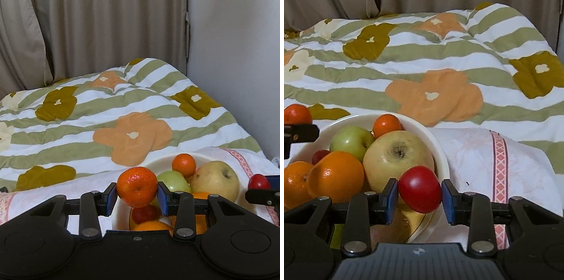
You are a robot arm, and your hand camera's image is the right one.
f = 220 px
In reality, the small red fruit located at (420,188) is 0.027 metres wide.
